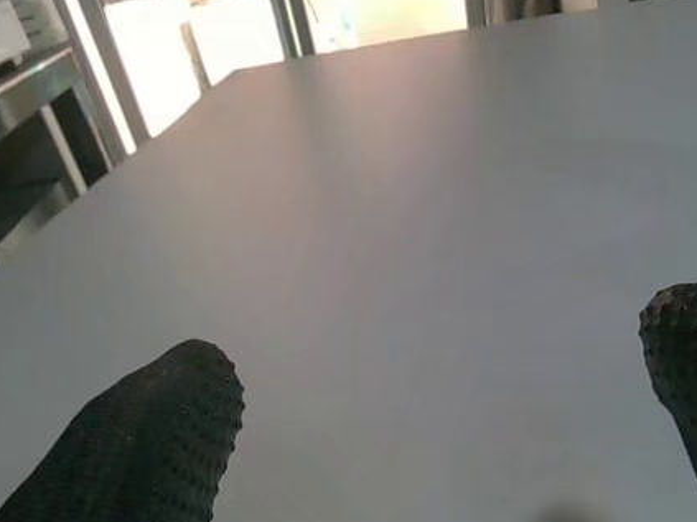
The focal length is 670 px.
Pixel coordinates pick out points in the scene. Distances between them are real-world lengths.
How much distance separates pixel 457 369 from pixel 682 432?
0.120m

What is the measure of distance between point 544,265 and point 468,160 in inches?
5.06

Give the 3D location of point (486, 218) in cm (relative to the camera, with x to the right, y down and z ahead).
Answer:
(6.2, -1.9, 29.6)

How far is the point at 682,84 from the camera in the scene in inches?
15.76

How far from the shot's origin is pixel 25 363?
0.275m

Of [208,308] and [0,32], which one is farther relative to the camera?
[0,32]

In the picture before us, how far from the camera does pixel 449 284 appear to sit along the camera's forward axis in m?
0.253

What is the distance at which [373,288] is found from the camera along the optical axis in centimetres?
26.4

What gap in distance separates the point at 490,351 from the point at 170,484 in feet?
0.494

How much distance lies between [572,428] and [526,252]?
0.102m

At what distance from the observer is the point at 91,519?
6.2 centimetres

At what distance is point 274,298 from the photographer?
0.275 meters

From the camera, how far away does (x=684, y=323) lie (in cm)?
8.6

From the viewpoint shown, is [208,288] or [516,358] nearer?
[516,358]

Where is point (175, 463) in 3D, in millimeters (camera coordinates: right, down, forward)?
(-20, 24, 77)

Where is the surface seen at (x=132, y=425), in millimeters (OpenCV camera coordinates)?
(-24, 18, 73)

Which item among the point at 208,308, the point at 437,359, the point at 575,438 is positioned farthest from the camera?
the point at 208,308

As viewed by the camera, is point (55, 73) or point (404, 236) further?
point (55, 73)

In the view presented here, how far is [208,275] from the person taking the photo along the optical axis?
1.013 ft

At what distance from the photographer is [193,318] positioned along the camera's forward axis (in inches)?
10.83

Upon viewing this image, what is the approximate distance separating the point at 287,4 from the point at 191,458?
161.2 centimetres

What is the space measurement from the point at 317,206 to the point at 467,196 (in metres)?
0.080

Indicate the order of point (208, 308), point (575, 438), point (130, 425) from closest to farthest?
1. point (130, 425)
2. point (575, 438)
3. point (208, 308)
